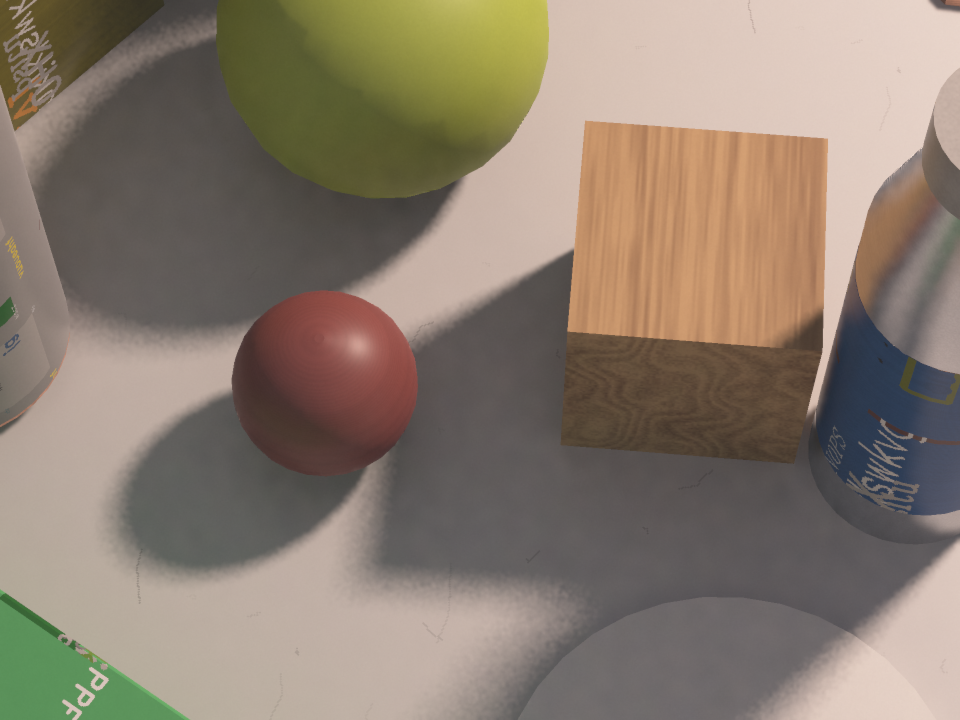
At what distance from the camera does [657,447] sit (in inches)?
20.85

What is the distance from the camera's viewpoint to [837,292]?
551 millimetres

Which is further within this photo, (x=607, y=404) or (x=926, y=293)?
(x=607, y=404)

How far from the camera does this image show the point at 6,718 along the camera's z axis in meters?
0.46

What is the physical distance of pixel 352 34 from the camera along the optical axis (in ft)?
1.67

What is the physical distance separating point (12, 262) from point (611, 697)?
0.15 m

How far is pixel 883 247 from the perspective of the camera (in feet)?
1.46

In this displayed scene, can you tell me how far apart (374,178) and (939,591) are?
151 millimetres

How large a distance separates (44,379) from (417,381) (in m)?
0.08

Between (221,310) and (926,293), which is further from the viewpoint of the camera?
(221,310)

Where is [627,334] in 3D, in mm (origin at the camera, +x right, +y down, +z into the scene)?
(30, -5, 487)

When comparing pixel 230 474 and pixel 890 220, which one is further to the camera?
pixel 230 474

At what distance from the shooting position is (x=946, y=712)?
50.3 cm

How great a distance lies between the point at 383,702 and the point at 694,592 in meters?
0.07

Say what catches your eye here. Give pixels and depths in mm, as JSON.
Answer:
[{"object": "block", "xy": [695, 291], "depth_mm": 492}]

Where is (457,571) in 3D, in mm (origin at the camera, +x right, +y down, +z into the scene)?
(-5, 45, 519)

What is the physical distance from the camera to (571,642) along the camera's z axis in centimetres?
51.1

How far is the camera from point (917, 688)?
19.91 inches
